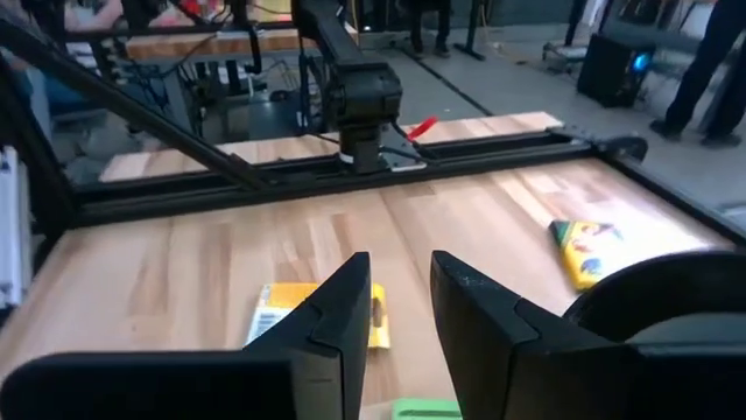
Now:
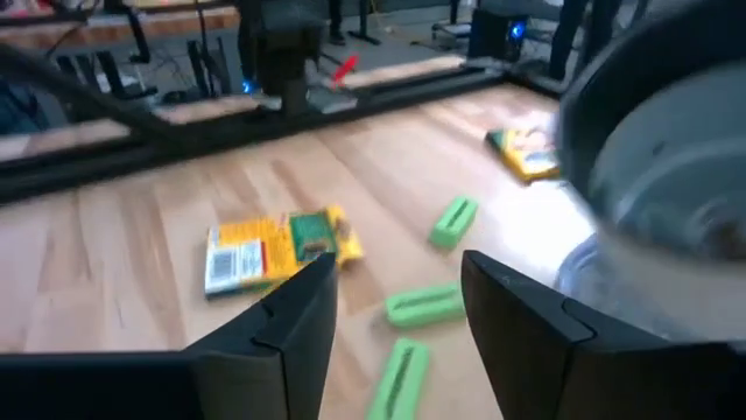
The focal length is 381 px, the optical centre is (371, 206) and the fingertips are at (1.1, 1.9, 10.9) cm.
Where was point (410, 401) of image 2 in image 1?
out of view
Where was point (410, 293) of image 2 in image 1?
[421, 403]
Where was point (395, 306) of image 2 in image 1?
[403, 412]
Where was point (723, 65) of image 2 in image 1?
out of view
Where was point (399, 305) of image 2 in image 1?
[407, 412]
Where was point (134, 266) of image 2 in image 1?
[199, 305]
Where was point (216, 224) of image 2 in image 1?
[271, 279]
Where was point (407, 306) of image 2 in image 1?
[414, 415]
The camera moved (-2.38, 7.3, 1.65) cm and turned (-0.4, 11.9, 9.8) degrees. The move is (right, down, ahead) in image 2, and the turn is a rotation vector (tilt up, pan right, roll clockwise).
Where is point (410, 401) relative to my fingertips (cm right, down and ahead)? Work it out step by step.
Match in image 1: out of view, so can't triangulate
Depth ~ 19.4 cm
Right of the camera = (x - centre x) * depth / focal length = (410 - 371) * 19.4 / 381 = 2.0 cm
Down from the camera = (y - centre y) * depth / focal length = (401 - 206) * 19.4 / 381 = 9.9 cm
Offset = (right, down, depth) - fingertips = (2.0, 9.9, 19.4) - (1.1, 1.9, 10.9) = (0.9, 8.0, 8.5) cm
Between the fingers? no
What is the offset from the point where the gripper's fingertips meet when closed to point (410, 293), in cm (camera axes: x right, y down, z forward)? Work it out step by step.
Match in image 1: (421, 403)
Lens distortion: small
Corrected for the turn = (421, 403) rotated by (0.4, -11.9, -9.8) degrees = (374, 392)
Parallax in y = 392 - 293 = 99 px
Pixels from centre = 392 - 206 = 186 px
Depth = (focal length * move down - pixels from centre * move ahead) / parallax = (381 * 7.3 - 186 * 1.65) / 99 = (2781.3 - 306.9) / 99 = 2474.4 / 99 = 25.0 cm
Right of the camera = (x - centre x) * depth / focal length = (410 - 371) * 25.0 / 381 = 2.6 cm
Down from the camera = (y - centre y) * depth / focal length = (293 - 206) * 25.0 / 381 = 5.7 cm
Offset = (right, down, depth) - fingertips = (2.6, 5.7, 25.0) - (1.1, 1.9, 10.9) = (1.5, 3.8, 14.1) cm
Between the fingers? no
